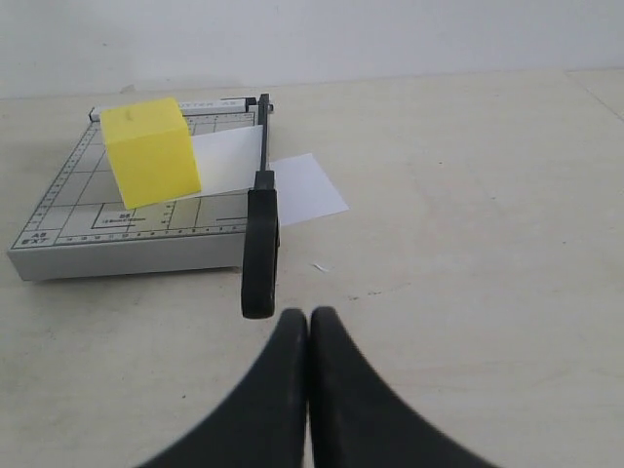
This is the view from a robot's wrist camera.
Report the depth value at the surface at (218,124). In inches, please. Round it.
About 19 in.
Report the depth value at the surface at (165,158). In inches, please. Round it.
About 15 in.
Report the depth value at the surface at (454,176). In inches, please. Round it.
About 18 in.
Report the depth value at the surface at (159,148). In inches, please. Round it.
About 14 in.
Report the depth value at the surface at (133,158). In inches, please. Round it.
About 14 in.
